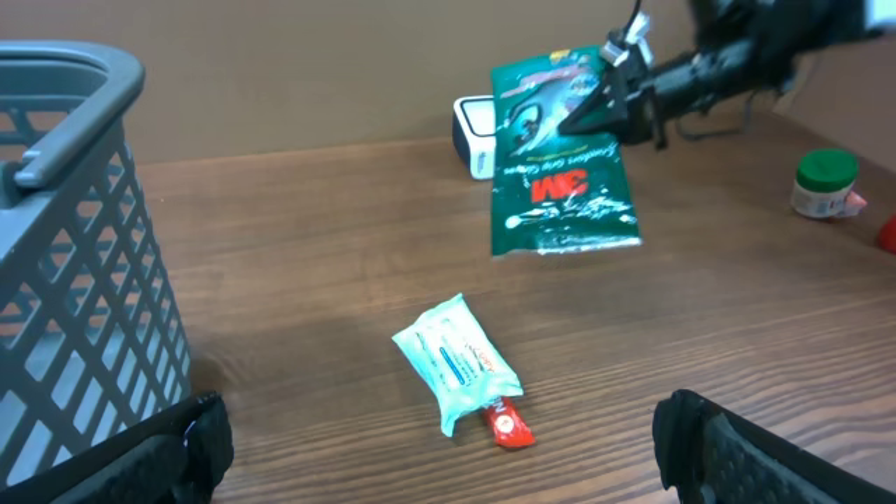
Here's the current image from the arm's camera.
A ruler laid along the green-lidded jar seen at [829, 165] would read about 10.2 cm.
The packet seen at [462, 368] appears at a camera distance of 40.1 cm.
